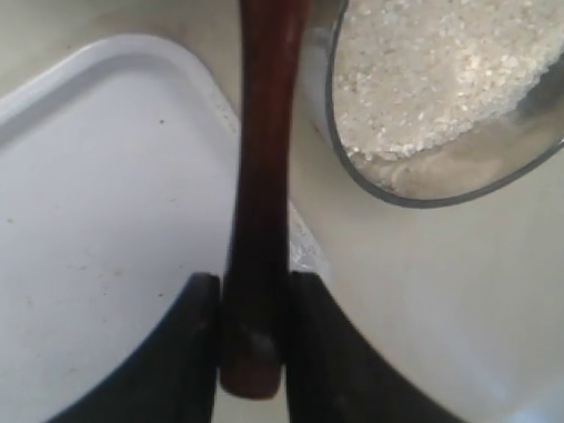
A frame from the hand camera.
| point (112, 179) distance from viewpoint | 21 cm |
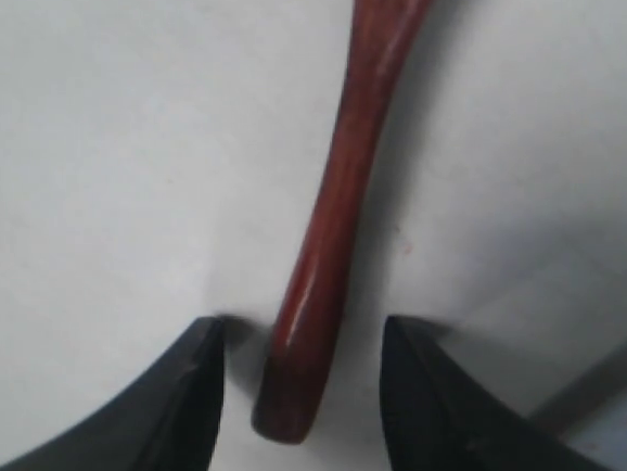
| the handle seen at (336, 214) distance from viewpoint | 9 cm |
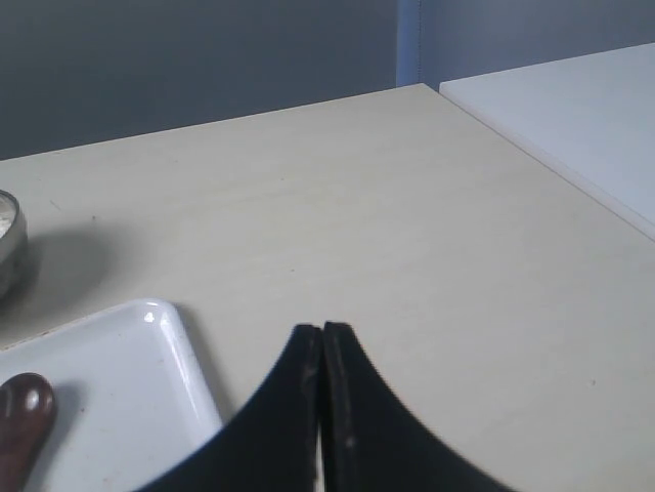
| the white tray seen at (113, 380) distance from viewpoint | 33 cm |
